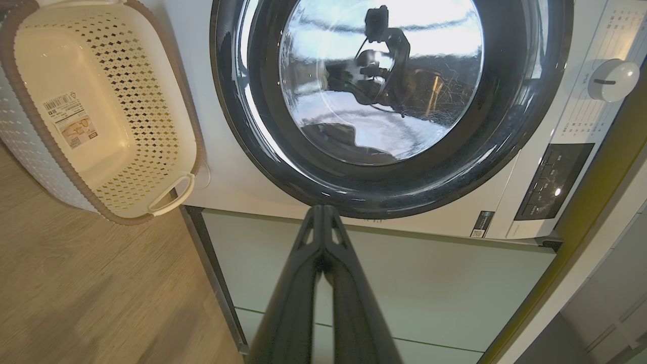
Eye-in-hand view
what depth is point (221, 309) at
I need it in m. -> It's about 0.899 m away.
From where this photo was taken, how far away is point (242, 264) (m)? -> 0.662 m or so.
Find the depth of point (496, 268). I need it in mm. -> Its depth is about 497 mm.
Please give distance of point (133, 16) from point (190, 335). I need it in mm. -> approx 842 mm
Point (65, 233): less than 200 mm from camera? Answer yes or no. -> No.
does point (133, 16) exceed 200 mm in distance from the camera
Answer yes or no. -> Yes.
